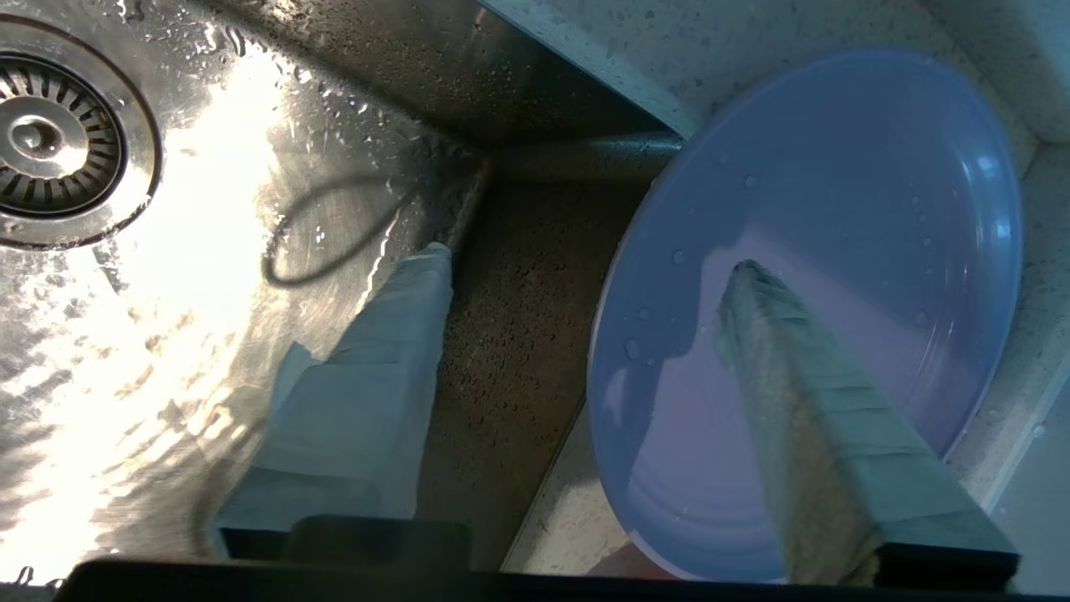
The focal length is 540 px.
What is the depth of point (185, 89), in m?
0.32
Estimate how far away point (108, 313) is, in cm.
33.5
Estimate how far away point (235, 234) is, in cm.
34.9
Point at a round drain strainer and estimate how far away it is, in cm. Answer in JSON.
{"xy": [79, 147], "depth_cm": 30.9}
